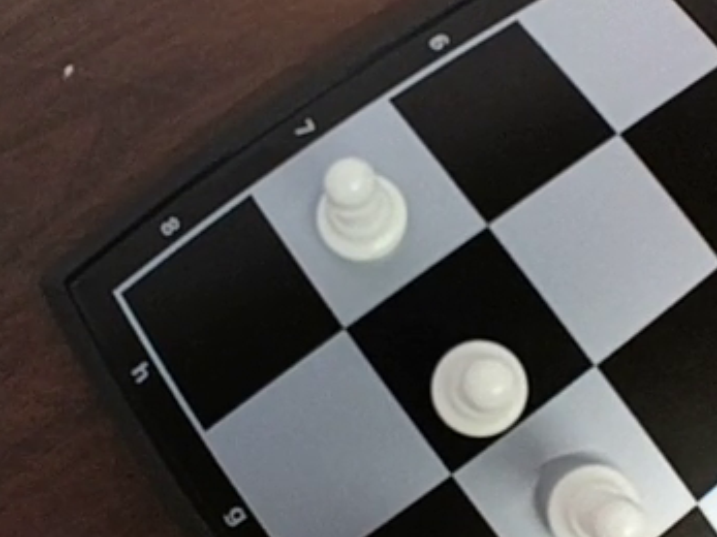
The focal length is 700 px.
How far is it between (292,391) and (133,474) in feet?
0.150

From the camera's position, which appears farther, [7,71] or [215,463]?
[7,71]

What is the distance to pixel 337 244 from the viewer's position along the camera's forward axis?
0.400 feet

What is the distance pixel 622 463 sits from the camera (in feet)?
0.367

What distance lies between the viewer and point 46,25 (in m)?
0.168

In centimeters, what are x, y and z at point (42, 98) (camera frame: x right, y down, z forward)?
(-8.1, -4.3, 16.3)

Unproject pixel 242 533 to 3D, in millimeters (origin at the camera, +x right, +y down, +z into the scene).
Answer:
(-22, 47, 118)

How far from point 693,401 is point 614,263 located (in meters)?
0.029

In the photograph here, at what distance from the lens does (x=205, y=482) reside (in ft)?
0.396

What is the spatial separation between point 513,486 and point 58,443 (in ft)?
0.322

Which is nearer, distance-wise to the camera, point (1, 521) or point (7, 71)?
point (1, 521)

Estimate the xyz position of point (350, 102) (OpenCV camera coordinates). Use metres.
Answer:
(-0.002, -0.032, 0.133)

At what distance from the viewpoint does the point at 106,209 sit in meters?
0.153

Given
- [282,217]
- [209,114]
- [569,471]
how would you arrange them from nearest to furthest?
[569,471]
[282,217]
[209,114]

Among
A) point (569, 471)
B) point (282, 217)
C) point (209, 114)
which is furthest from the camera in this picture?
point (209, 114)

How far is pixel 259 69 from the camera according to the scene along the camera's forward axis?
15.6 centimetres

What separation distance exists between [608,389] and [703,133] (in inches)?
2.15

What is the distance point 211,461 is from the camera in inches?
4.78

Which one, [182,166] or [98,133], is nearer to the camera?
[182,166]

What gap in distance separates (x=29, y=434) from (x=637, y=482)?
0.421 ft

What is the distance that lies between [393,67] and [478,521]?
87 millimetres

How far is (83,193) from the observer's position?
0.508 feet

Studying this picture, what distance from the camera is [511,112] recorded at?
0.422ft
